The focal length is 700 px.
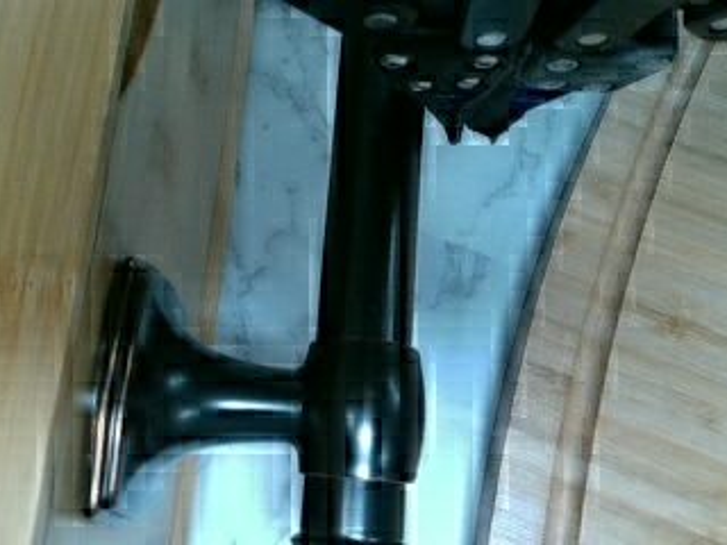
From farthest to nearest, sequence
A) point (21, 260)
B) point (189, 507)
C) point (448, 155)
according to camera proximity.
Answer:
1. point (448, 155)
2. point (189, 507)
3. point (21, 260)

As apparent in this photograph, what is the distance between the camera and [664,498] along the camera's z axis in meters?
0.206

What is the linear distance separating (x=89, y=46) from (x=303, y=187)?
4.94 inches

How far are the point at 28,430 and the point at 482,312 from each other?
6.00 inches

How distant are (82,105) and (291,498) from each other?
0.455 ft

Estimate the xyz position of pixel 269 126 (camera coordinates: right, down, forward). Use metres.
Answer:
(-0.033, -0.051, 0.244)

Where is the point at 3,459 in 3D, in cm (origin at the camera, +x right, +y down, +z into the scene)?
(-5.3, 2.8, 10.1)

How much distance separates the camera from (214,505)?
210 millimetres

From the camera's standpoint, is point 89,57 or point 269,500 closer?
point 89,57

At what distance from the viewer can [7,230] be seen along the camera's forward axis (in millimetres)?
109

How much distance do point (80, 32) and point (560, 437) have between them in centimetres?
16.6

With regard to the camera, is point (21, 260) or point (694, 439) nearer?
point (21, 260)

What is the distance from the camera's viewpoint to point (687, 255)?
0.224 meters

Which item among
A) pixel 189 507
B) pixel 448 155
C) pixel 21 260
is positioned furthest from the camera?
pixel 448 155

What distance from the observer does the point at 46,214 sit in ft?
0.361

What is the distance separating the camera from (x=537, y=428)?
210mm

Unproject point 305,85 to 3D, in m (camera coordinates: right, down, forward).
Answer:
(-0.021, -0.067, 0.249)

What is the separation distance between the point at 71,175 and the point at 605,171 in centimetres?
17.4

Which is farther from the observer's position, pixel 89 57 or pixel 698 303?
pixel 698 303

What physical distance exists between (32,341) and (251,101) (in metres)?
0.158

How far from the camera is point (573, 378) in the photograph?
21.4cm

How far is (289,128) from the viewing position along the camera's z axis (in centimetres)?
24.4

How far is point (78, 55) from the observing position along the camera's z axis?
0.381ft
